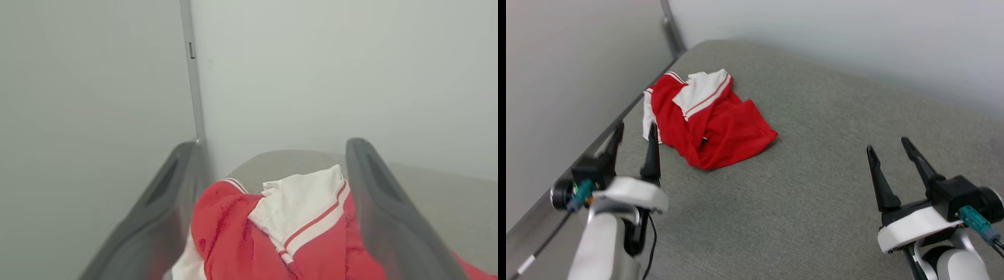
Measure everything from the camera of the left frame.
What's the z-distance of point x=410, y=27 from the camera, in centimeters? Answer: Around 59.8 centimeters.
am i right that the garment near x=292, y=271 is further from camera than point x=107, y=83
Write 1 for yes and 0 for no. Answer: 0
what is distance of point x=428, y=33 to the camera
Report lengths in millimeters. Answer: Around 588 millimeters.
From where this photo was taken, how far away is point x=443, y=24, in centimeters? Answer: Around 57.1 centimeters.
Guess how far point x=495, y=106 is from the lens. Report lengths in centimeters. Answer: Around 57.8 centimeters.
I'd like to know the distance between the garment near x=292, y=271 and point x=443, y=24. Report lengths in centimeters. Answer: Around 49.6 centimeters.
